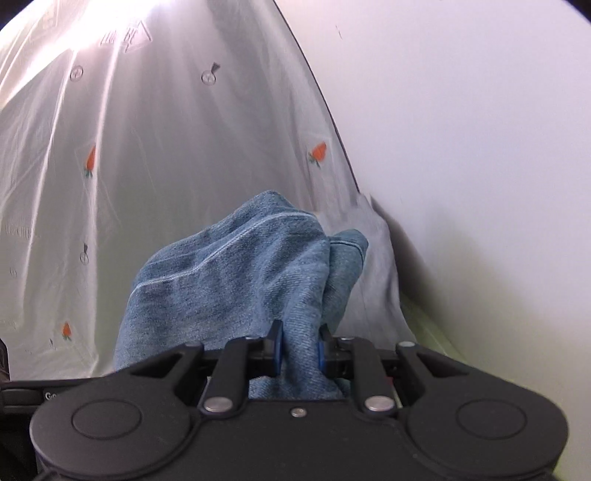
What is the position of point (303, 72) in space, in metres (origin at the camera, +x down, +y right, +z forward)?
(-0.318, 0.001, 0.401)

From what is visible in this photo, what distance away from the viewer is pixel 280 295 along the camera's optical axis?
0.136 meters

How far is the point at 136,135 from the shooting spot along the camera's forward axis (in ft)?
1.414

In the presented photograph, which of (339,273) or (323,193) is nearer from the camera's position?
(339,273)

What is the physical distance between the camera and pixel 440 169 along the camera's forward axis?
0.738 feet

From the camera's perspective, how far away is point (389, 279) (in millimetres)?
349

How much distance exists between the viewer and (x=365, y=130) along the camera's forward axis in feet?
1.120

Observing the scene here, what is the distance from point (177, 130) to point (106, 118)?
15.8 cm

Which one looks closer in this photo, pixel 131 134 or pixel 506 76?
pixel 506 76

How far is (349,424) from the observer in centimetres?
5.0

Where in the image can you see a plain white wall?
(461,147)

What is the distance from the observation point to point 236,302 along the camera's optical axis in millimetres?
150

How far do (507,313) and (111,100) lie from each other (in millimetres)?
681

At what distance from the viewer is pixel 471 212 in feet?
0.677

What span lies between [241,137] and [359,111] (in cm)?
26.2

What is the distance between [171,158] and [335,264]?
0.470 m

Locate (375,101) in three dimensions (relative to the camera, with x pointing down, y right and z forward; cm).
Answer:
(-17.5, 8.3, 27.0)

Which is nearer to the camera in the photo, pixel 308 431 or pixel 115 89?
pixel 308 431
